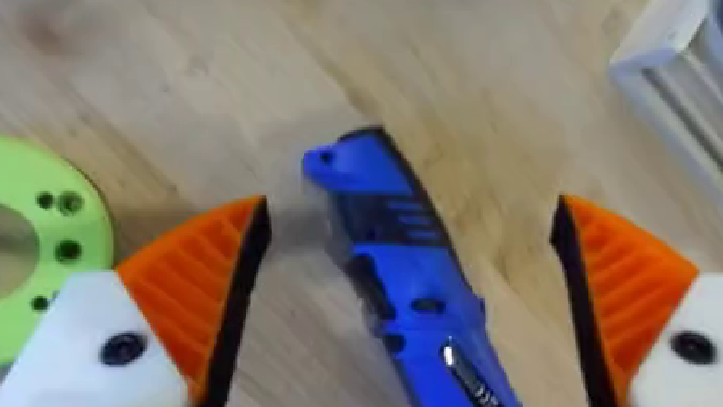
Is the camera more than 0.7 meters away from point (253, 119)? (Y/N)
N.
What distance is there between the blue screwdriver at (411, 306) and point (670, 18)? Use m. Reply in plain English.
The 3D distance between the blue screwdriver at (411, 306) and point (670, 18) comes to 0.243 meters.
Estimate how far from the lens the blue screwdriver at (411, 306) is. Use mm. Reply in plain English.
The distance between the lens and the blue screwdriver at (411, 306) is 247 millimeters.
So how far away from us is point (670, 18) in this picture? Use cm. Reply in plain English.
In this image, the depth of point (670, 18) is roughly 33.9 centimeters.
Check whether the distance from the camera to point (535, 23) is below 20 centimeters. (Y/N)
N.
